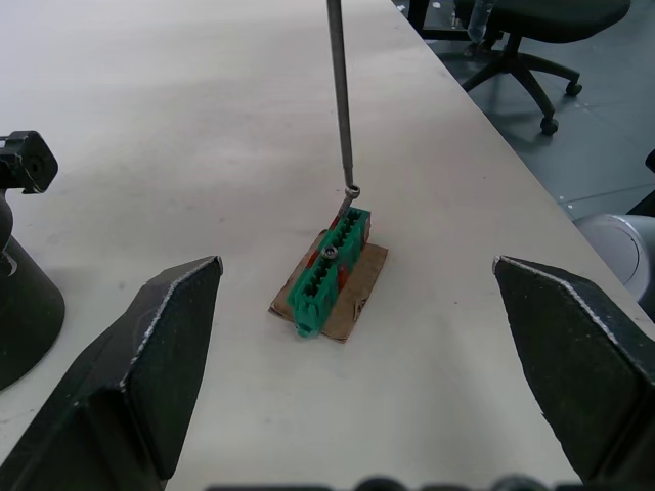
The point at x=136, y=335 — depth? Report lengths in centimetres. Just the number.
6.3
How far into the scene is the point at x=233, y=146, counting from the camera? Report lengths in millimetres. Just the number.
189
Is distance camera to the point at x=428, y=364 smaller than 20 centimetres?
yes
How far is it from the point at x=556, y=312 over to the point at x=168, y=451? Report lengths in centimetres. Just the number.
7.3
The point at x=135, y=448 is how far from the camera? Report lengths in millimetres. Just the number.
61
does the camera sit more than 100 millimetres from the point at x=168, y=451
no
